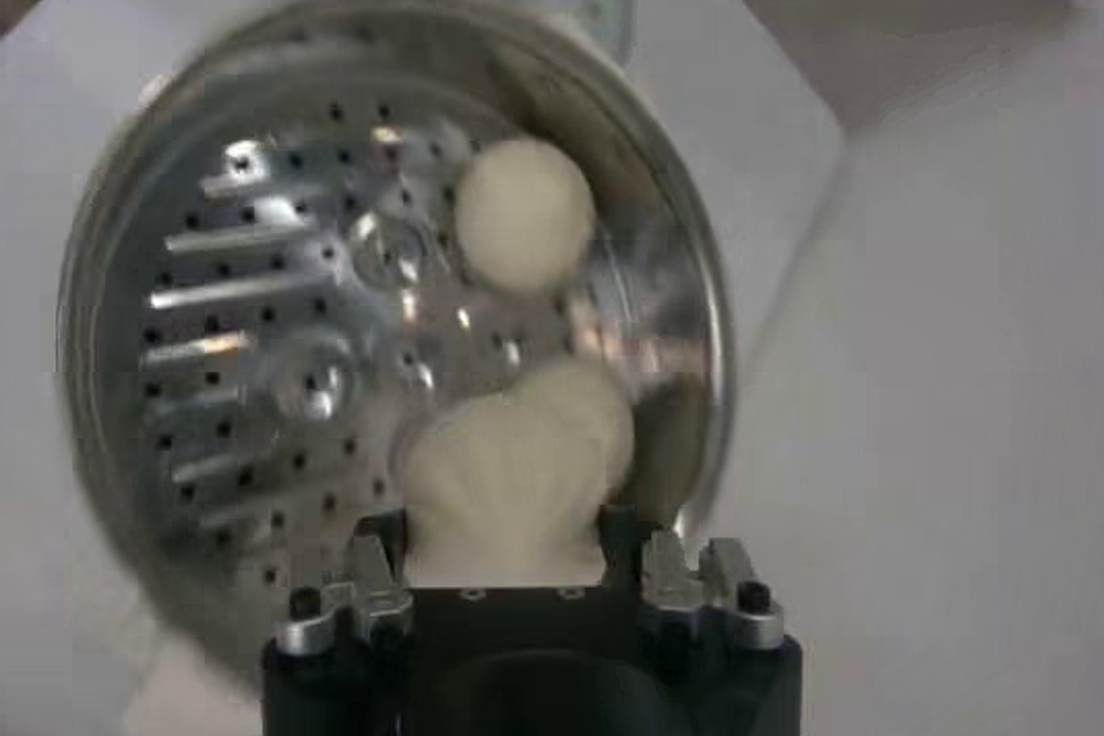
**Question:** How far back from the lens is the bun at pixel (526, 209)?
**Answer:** 31.9 centimeters

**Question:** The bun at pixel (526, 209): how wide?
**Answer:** 6.9 centimeters

